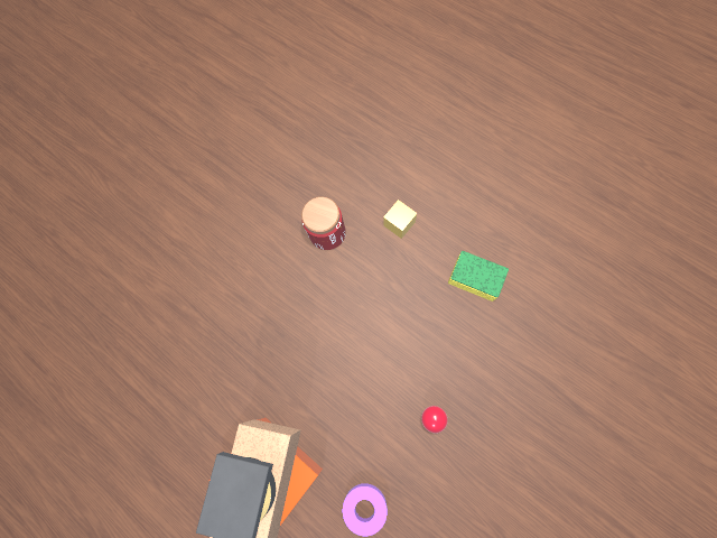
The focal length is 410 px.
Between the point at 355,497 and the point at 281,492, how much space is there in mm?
132

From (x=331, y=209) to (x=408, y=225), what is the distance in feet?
0.501

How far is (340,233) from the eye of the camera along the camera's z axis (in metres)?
0.755

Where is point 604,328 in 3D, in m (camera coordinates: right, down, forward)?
(0.435, 0.106, 0.732)

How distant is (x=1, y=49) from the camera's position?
988 millimetres

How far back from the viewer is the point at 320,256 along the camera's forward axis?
801 millimetres

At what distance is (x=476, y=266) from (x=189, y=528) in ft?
2.160

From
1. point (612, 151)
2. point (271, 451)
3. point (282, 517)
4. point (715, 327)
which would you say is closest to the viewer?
point (271, 451)

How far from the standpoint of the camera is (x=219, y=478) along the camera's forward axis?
1.748 ft

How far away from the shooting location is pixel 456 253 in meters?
0.785

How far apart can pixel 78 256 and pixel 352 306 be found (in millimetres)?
562

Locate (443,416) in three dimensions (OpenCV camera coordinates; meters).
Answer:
(0.138, 0.240, 0.675)

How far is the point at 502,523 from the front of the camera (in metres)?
0.663

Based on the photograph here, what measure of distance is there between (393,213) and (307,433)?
0.419 m

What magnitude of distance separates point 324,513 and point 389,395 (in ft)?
0.714

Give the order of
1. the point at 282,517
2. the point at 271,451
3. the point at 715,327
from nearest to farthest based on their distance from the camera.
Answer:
the point at 271,451, the point at 282,517, the point at 715,327

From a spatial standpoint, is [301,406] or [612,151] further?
[612,151]

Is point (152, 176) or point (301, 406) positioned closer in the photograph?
point (301, 406)

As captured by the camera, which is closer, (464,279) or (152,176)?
(464,279)

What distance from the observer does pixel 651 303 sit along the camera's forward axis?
0.739 meters

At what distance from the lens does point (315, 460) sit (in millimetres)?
705

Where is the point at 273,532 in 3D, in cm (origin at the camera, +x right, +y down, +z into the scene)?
(-12.2, 38.1, 59.9)

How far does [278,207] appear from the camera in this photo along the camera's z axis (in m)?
0.834
